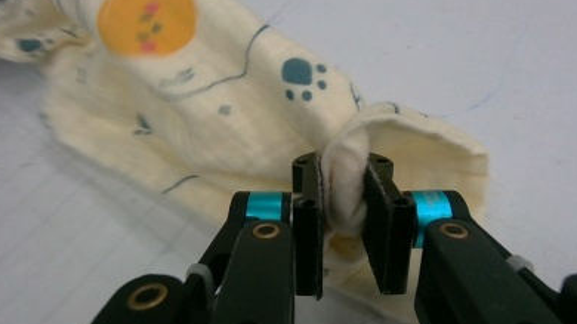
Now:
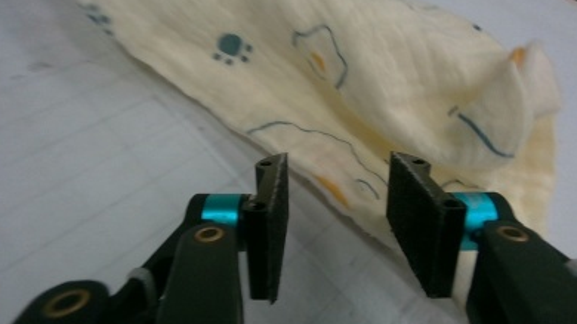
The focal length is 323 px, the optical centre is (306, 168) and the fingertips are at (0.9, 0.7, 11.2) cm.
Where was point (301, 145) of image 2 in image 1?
[214, 197]
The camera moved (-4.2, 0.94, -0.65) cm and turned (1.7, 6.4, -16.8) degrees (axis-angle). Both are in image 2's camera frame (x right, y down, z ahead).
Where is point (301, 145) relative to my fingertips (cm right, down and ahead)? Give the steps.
Same point in image 1: (214, 197)
Lens distortion: small
Corrected for the turn = (214, 197) rotated by (-1.7, -6.4, 16.8) degrees = (168, 173)
Disparity in x = 168 − 301 = -133 px
Pixels from centre = 168 − 306 = -138 px
Depth = (focal length × move right − pixels from centre × move ahead) / disparity = (323 × (-4.2) − (-138) × (-0.65)) / (-133) = (-1356.6 − 89.7) / (-133) = -1446.3 / (-133) = 10.9 cm
Right of the camera = (x − centre x) × depth / focal length = (301 − 306) × 10.9 / 323 = -0.2 cm
Down from the camera = (y − centre y) × depth / focal length = (145 − 168) × 10.9 / 323 = -0.8 cm
From the fingertips = (right, down, depth) − fingertips = (-0.2, -0.8, 10.9) − (0.9, 0.7, 11.2) = (-1.1, -1.5, -0.3) cm
Between the fingers? maybe
